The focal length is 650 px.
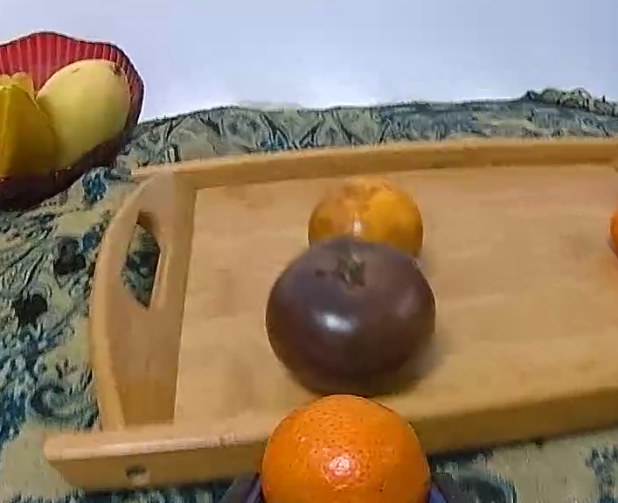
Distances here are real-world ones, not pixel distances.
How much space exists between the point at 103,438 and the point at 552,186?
0.33 metres

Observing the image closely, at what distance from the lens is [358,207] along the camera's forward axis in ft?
0.95

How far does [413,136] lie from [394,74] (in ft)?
0.83

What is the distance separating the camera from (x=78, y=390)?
0.884 ft

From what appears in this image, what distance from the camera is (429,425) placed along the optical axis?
0.705ft

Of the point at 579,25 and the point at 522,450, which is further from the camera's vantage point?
the point at 579,25

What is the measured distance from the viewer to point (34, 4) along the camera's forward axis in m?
0.68

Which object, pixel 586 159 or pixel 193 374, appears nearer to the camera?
pixel 193 374

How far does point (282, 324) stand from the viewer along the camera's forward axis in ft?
0.78

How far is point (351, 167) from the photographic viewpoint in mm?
433

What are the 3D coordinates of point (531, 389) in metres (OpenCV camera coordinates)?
(0.079, 0.048, 0.218)

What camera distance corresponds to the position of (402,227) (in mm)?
291

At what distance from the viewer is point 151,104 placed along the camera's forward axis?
0.75 meters

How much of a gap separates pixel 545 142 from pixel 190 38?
445 millimetres

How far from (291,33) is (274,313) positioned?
22.07 inches

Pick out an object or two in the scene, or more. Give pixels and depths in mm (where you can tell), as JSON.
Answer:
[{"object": "red bowl", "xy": [20, 185], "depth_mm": 473}, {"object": "dark purple fruit", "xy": [350, 317], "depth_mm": 230}, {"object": "wooden tray", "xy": [527, 382]}]

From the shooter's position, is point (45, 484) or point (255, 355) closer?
point (45, 484)

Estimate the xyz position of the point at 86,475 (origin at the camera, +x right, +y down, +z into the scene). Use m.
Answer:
(-0.079, 0.076, 0.210)
